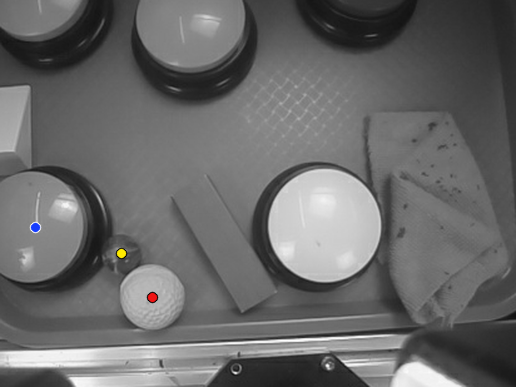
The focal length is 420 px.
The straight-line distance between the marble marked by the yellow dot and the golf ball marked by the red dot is 35 mm.
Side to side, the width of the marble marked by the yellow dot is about 24 mm.
